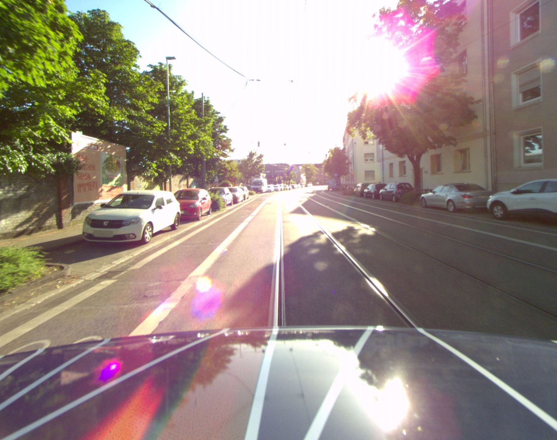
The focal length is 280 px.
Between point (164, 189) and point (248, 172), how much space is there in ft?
78.5

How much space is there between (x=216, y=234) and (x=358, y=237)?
4975 mm

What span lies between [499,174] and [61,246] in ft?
66.5

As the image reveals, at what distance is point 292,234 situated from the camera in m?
9.60

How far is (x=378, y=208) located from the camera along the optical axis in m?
19.0

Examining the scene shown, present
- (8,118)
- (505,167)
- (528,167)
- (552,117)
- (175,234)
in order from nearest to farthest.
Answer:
(8,118) < (175,234) < (552,117) < (528,167) < (505,167)

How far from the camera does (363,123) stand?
19848mm

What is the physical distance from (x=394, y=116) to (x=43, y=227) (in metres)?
19.2

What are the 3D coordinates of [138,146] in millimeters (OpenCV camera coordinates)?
(-7900, -4127, 15337)

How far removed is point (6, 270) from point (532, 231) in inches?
555

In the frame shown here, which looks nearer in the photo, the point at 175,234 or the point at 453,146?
the point at 175,234

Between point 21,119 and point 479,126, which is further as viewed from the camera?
point 479,126

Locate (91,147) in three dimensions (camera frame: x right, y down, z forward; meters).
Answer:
(-7.67, -2.96, 11.13)

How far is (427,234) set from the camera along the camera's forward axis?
9.03 metres

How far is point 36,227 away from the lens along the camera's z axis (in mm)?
8873

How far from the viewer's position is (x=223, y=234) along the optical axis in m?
9.93

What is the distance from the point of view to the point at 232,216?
51.7 feet

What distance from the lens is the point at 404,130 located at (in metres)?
18.2

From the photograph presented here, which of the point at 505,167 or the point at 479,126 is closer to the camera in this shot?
the point at 505,167

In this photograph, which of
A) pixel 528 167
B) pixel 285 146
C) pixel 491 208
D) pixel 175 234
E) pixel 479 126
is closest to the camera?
pixel 175 234

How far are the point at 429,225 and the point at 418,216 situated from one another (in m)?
3.64

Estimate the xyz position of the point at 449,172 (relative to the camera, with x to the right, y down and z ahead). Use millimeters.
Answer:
(12261, -3444, 19963)

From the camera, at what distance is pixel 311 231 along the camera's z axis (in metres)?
9.97
